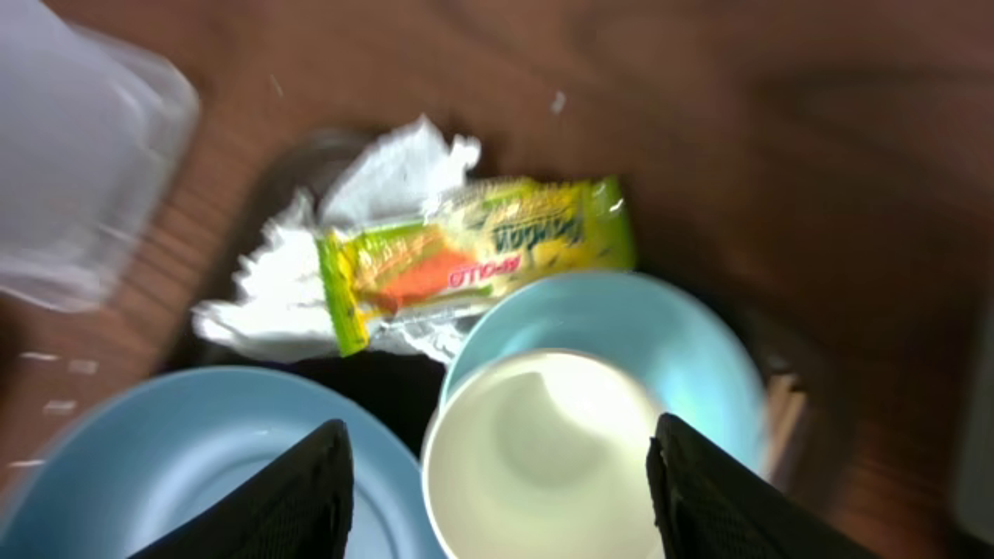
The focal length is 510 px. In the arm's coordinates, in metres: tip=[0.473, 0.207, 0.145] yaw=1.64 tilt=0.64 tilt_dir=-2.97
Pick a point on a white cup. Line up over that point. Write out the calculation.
White cup: pixel (544, 427)
Where the gripper would land: (507, 432)
Gap right in the picture: about 0.011 m
Gap up in the picture: about 0.001 m
Picture right, in the arm's axes = (cos(yaw), sin(yaw)) = (cos(1.64), sin(1.64)) = (-0.069, 0.998)
Picture up, in the arm's axes = (-sin(yaw), cos(yaw)) = (-0.998, -0.069)
Move = gap right * picture right + gap up * picture up = 0.011 * (-0.069, 0.998) + 0.001 * (-0.998, -0.069) = (-0.002, 0.011) m
Target = tip + move = (0.473, 0.207) + (-0.002, 0.011) = (0.471, 0.218) m
Length of the move = sqrt((-0.002)^2 + 0.011^2) = 0.011 m
Lined up already (within 0.02 m)? 0.011 < 0.02, so yes
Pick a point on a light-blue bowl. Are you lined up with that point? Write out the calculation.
Light-blue bowl: pixel (612, 315)
Where the gripper would land: (507, 432)
Gap right in the picture: about 0.041 m
Gap up in the picture: about 0.042 m
Picture right, in the arm's axes = (cos(yaw), sin(yaw)) = (cos(1.64), sin(1.64)) = (-0.069, 0.998)
Picture up, in the arm's axes = (-sin(yaw), cos(yaw)) = (-0.998, -0.069)
Move = gap right * picture right + gap up * picture up = 0.041 * (-0.069, 0.998) + 0.042 * (-0.998, -0.069) = (-0.045, 0.038) m
Target = tip + move = (0.473, 0.207) + (-0.045, 0.038) = (0.428, 0.245) m
Length of the move = sqrt((-0.045)^2 + 0.038^2) = 0.059 m
Lined up (within 0.02 m)? 0.059 >= 0.02, so no
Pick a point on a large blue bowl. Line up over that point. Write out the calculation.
Large blue bowl: pixel (160, 452)
Where the gripper would land: (507, 432)
Gap right in the picture: about -0.158 m
Gap up in the picture: about -0.018 m
Picture right, in the arm's axes = (cos(yaw), sin(yaw)) = (cos(1.64), sin(1.64)) = (-0.069, 0.998)
Picture up, in the arm's axes = (-sin(yaw), cos(yaw)) = (-0.998, -0.069)
Move = gap right * picture right + gap up * picture up = -0.158 * (-0.069, 0.998) + (-0.018) * (-0.998, -0.069) = (0.029, -0.156) m
Target = tip + move = (0.473, 0.207) + (0.029, -0.156) = (0.502, 0.051) m
Length of the move = sqrt(0.029^2 + (-0.156)^2) = 0.159 m
Lined up already (within 0.02 m)? 0.159 >= 0.02, so no
